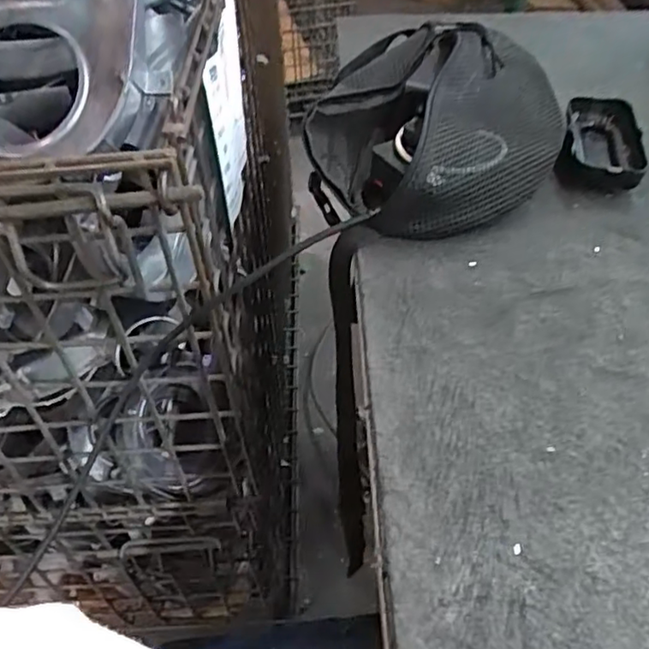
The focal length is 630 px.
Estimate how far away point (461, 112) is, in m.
0.45
